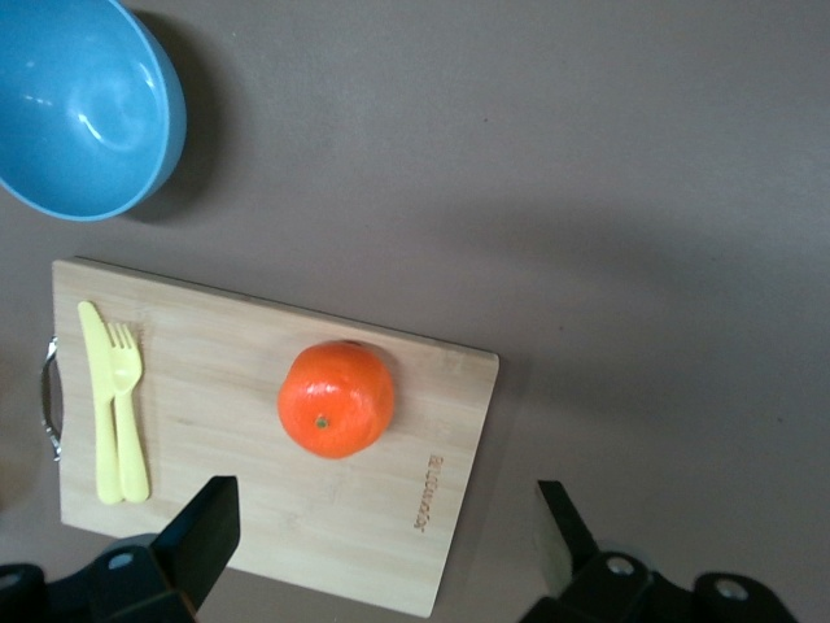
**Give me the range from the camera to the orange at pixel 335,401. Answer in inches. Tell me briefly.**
The camera is separated from the orange at pixel 335,401 by 12.0 inches.

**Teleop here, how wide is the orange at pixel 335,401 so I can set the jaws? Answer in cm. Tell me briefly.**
A grasp on the orange at pixel 335,401 requires a jaw opening of about 7.3 centimeters.

